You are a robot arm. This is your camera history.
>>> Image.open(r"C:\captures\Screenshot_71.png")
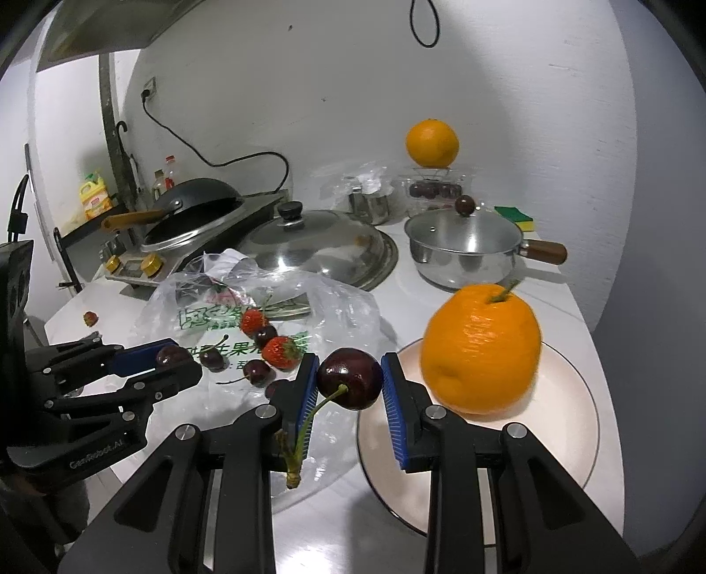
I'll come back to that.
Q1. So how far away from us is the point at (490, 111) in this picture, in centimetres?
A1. about 42.8 centimeters

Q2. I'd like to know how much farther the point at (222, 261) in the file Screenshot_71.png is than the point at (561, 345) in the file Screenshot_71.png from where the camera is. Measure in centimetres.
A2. about 11.7 centimeters

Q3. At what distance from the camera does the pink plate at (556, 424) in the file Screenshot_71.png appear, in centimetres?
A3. about 14.6 centimeters

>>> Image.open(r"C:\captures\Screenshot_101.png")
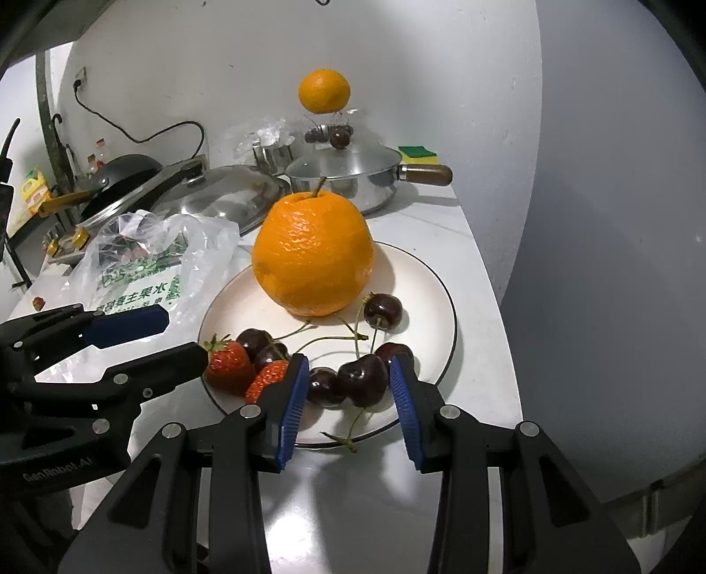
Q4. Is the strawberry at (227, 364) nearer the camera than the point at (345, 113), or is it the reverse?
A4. the strawberry at (227, 364)

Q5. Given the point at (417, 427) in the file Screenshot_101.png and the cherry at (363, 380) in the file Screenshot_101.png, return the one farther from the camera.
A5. the cherry at (363, 380) in the file Screenshot_101.png

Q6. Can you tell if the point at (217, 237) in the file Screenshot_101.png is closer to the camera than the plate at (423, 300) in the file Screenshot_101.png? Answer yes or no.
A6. no

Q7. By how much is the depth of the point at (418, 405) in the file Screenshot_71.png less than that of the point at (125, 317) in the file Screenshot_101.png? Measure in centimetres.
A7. 3.5 centimeters

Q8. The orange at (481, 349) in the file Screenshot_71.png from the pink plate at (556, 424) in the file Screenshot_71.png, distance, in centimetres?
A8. about 11.0 centimeters

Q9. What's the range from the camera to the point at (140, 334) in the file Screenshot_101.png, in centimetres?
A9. about 12.9 centimeters

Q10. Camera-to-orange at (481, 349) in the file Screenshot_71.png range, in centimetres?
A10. about 14.4 centimeters

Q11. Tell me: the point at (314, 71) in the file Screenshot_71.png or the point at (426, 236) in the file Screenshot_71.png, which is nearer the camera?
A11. the point at (426, 236) in the file Screenshot_71.png

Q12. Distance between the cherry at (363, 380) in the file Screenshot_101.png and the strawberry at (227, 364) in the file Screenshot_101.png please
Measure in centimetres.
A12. about 8.0 centimeters

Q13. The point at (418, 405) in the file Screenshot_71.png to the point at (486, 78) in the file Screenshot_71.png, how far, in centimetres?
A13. about 62.8 centimeters

